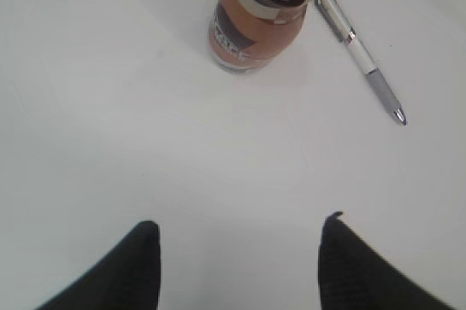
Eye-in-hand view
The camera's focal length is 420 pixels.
Move the end effector until it points at the bottle near <258, 19> — how far in each direction, sideways and vertical?
right: 0.4 inches, up: 2.0 inches
How far forward is the bottle near <258, 19>, measured from the fingertips along where the gripper points?
~6.0 inches
